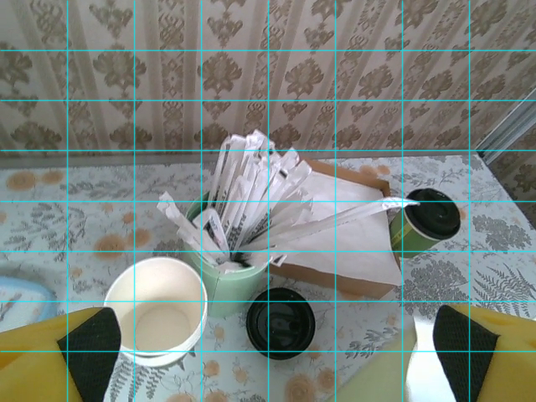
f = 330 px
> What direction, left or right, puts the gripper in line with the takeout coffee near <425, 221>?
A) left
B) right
B)
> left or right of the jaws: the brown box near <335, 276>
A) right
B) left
A)
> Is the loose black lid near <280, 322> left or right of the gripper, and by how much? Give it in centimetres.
1.1 cm to the right
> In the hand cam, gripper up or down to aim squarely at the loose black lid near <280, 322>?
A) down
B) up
A)
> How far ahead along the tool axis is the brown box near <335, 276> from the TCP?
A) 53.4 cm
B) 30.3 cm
B)
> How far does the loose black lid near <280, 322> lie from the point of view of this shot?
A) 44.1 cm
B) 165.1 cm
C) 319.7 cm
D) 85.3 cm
A)
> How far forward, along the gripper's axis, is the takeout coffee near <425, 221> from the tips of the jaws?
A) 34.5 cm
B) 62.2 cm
A)
